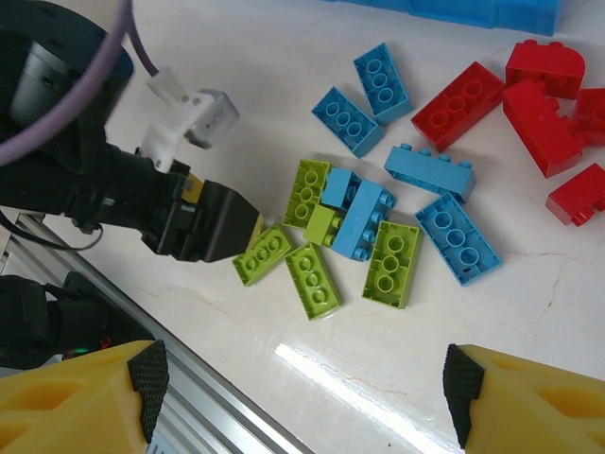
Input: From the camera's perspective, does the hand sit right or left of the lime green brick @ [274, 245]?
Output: right
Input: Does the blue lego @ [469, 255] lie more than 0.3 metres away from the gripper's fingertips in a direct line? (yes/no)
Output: no
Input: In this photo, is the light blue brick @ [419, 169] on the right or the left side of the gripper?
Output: right
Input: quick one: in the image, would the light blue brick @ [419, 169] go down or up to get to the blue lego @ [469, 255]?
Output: down
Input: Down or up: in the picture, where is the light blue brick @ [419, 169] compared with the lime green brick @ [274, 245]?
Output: up
